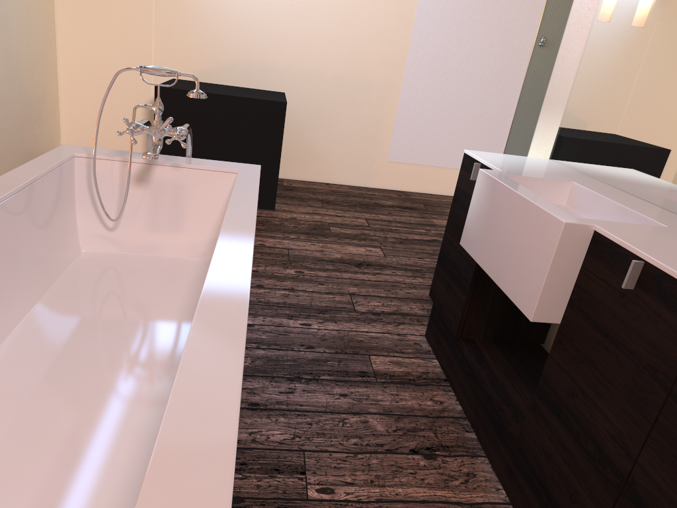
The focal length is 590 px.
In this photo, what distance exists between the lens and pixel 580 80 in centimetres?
222

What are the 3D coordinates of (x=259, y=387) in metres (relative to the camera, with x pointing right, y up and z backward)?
(-0.29, -0.40, -2.11)

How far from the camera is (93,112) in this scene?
494cm

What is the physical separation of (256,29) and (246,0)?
0.22 meters

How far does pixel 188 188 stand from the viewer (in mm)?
2349

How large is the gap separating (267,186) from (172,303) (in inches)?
92.9

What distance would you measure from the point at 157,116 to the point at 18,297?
2.57ft

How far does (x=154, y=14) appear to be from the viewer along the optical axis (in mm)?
4699

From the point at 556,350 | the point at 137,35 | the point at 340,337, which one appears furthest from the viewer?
the point at 137,35

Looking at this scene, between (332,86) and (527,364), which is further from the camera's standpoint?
(332,86)

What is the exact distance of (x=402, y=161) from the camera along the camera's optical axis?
5384 millimetres

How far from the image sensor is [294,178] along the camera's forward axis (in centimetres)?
535

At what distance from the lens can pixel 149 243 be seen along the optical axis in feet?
7.74

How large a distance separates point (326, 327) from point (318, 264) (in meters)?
0.79

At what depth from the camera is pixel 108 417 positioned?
138cm

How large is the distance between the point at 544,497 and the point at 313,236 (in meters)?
2.54

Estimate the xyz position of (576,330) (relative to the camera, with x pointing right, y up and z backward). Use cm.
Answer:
(58, -13, -142)

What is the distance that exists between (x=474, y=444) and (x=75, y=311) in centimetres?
137

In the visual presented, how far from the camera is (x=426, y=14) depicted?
4908mm

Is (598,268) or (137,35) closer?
(598,268)

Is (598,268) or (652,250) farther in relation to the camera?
(598,268)

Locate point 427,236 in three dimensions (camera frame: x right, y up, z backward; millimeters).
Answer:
(634, 292, -4180)

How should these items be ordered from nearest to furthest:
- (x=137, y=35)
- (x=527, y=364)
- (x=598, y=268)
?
(x=598, y=268), (x=527, y=364), (x=137, y=35)
